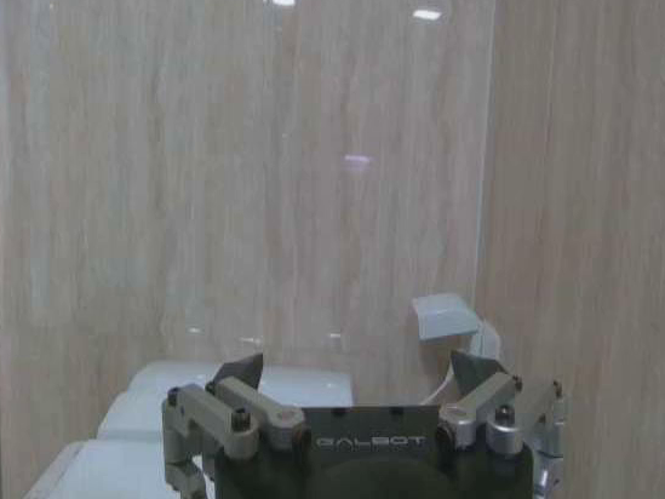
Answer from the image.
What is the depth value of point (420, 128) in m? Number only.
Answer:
0.849
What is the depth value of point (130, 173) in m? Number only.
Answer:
0.865
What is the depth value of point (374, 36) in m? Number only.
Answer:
0.826
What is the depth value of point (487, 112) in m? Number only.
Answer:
0.841
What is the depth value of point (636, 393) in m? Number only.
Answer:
0.405
